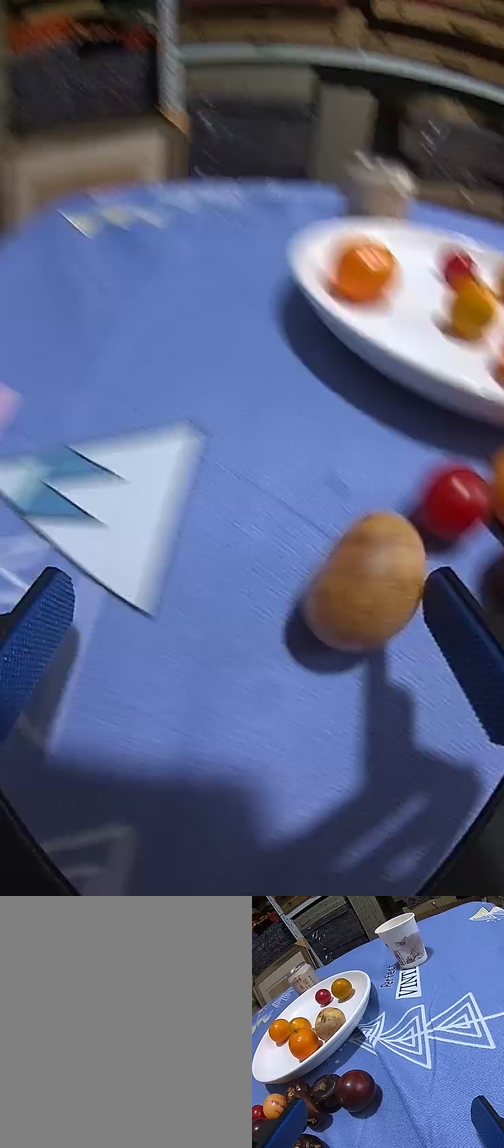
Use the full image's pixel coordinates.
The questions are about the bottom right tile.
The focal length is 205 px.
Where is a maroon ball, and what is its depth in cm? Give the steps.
Pixel: (356, 1090)
Endpoints: (339, 1078), (371, 1102)
Size in the image = √((371 − 339)² + (1102 − 1078)²) = 40 px
Physical size ≈ 3.6 cm
Depth = focal length × physical size ÷ size in the image = 205 × 3.6 ÷ 40 = 18.4 cm
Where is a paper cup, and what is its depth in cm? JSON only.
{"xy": [403, 939], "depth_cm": 29.9}
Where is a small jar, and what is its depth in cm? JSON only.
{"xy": [302, 978], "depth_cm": 40.6}
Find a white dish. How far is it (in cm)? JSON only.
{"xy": [272, 1063], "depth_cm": 32.4}
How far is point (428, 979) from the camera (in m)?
0.290
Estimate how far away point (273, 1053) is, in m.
0.349
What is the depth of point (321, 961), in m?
1.369
